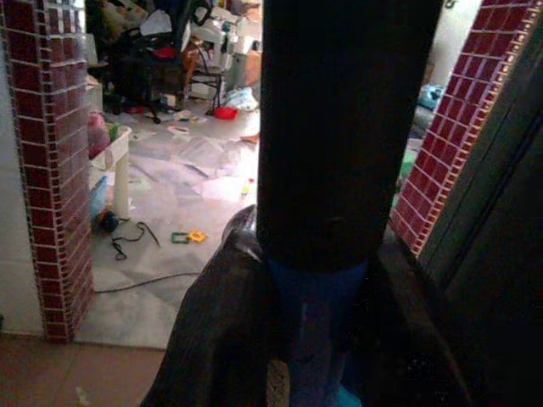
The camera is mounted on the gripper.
1. How far off is the surface at <92, 299> from whoever took this picture (inches)? Answer in a sentence.
Relative to the camera, the surface at <92, 299> sits at a depth of 41.4 inches.
2. What is the distance between the camera and the surface at <193, 231> (inches)? Answer in a sentence.
The distance from the camera to the surface at <193, 231> is 57.5 inches.
3. distance from the surface at <30, 265> to the surface at <115, 309> (inches)? Answer in a sentence.
Between the surface at <30, 265> and the surface at <115, 309>, the distance is 12.0 inches.
4. What distance is the surface at <30, 265> from the camera at (inches)? Tell me briefly.
The depth of the surface at <30, 265> is 31.8 inches.
5. what depth is the surface at <492, 38> at
Use inches. Answer in a sentence.
The distance between the lens and the surface at <492, 38> is 29.4 inches.
6. How far does the camera sit from the surface at <455, 142> (inches)? Answer in a sentence.
From the lens, the surface at <455, 142> is about 32.1 inches away.
7. Estimate the distance from the camera to the surface at <513, 205>. Use inches. Answer in a sentence.
Along the camera's viewing axis, the surface at <513, 205> is 31.5 inches out.
8. Estimate depth: the surface at <115, 309>. Use inches. Answer in a sentence.
The camera sees the surface at <115, 309> at a depth of 40.9 inches.
